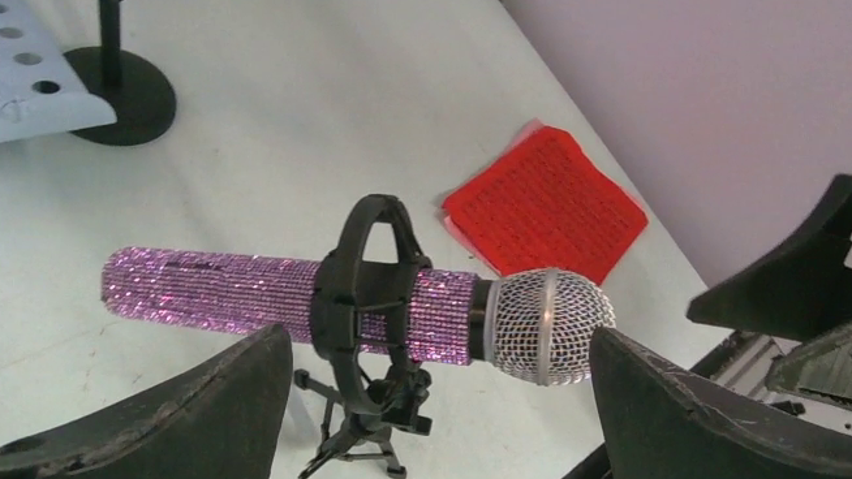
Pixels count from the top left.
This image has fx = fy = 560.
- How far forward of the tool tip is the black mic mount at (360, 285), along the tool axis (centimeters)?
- 5.6 centimeters.
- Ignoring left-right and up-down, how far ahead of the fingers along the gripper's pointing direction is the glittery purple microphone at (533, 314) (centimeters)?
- 4.5 centimeters.
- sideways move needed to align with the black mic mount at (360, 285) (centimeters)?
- Left 3.1 centimeters.
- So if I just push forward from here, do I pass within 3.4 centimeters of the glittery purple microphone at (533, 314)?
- No.
